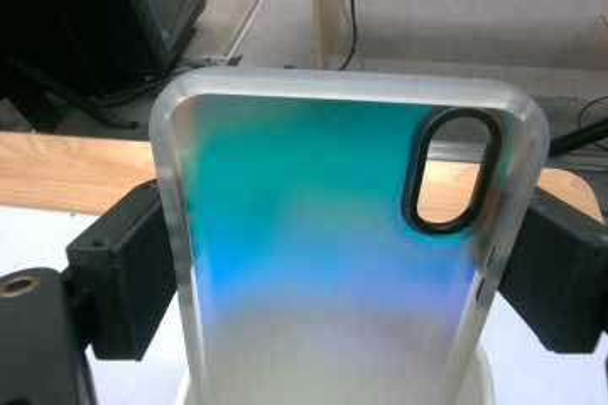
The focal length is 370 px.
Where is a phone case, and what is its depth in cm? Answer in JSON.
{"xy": [336, 287], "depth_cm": 9.2}
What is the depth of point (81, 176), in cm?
35.0
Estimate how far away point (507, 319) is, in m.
0.227
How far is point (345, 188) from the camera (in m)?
0.080
